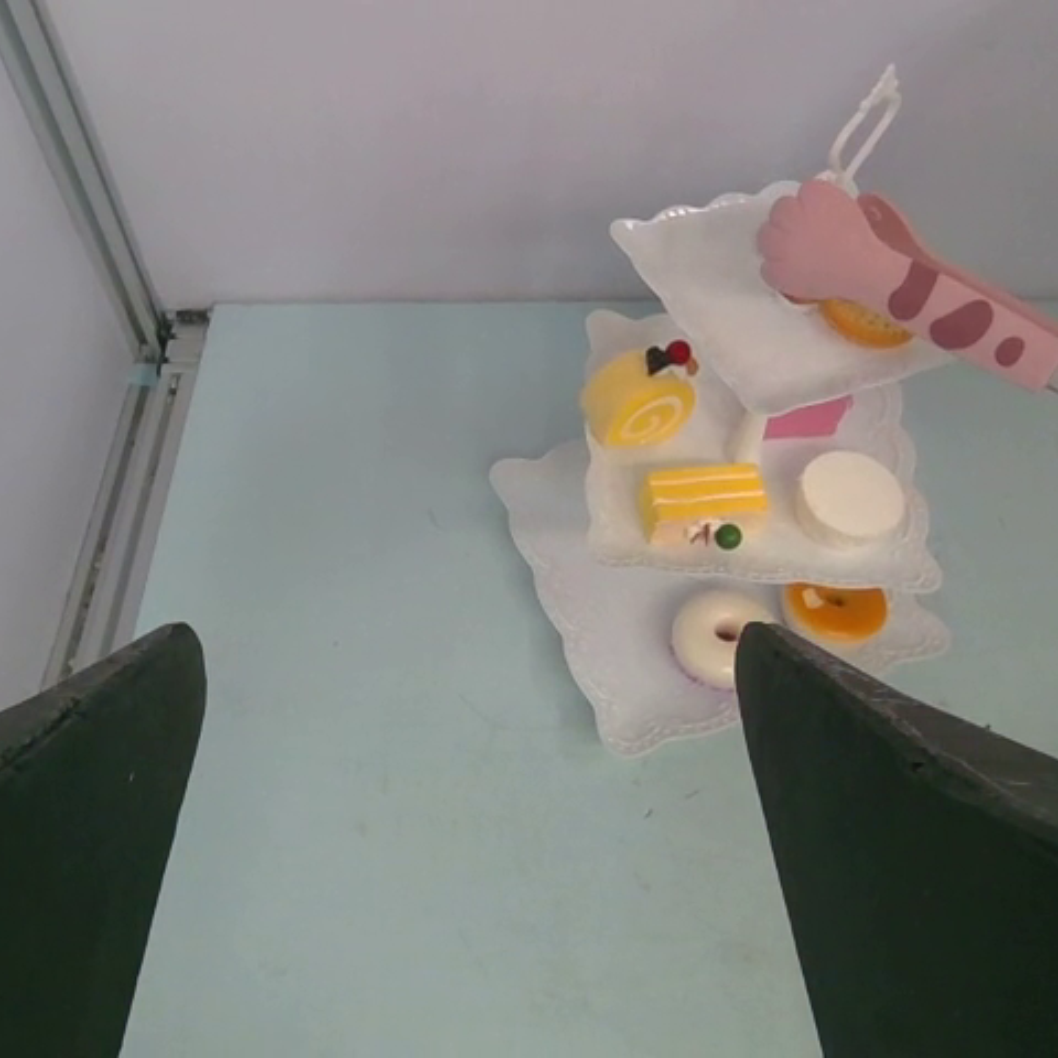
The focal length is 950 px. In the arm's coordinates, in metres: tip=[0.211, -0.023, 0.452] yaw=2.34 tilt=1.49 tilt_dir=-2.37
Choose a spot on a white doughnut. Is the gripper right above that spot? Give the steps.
White doughnut: pixel (854, 505)
Where the gripper would land: (496, 1033)
Offset right in the picture ≈ 0.201 m
Offset up in the picture ≈ 0.235 m
Picture right, in the arm's axes = (cos(yaw), sin(yaw)) = (cos(2.34), sin(2.34)) = (-0.696, 0.718)
Picture up, in the arm's axes = (-sin(yaw), cos(yaw)) = (-0.718, -0.696)
Move = offset right × picture right + offset up × picture up = 0.201 × (-0.696, 0.718) + 0.235 × (-0.718, -0.696) = (-0.309, -0.019) m
Goal = tip + move = (0.211, -0.023) + (-0.309, -0.019) = (-0.098, -0.042) m
Length of the move = √((-0.309)² + (-0.019)²) = 0.310 m
Lined up (within 0.02 m)? 0.310 ≥ 0.02, so no
